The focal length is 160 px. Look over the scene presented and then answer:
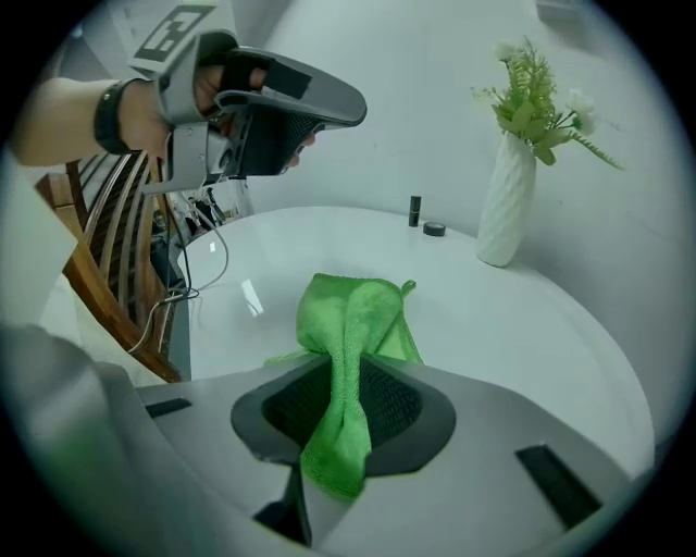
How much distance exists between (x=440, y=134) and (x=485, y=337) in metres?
0.443

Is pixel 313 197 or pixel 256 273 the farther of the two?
pixel 313 197

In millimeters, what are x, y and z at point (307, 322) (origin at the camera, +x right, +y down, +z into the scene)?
(-32, 37, 126)

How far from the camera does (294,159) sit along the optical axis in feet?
0.429

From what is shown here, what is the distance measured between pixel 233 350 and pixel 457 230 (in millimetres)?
496

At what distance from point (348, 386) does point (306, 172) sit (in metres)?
0.986

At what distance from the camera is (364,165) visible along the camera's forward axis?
19.98 inches

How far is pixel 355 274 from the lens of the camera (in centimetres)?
23.2

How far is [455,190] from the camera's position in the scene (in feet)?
1.091

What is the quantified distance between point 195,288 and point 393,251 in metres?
0.358

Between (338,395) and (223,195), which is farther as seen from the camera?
(223,195)

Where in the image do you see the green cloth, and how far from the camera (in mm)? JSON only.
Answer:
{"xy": [356, 310], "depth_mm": 124}

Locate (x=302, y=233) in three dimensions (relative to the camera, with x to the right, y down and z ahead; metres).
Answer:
(-0.114, -0.110, 0.401)

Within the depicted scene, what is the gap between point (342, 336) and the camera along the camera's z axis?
4.48 inches

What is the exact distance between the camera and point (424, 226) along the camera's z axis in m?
0.342

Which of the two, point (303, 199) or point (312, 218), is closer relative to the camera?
point (312, 218)

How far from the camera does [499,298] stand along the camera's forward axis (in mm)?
164

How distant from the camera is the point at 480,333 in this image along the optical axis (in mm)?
132
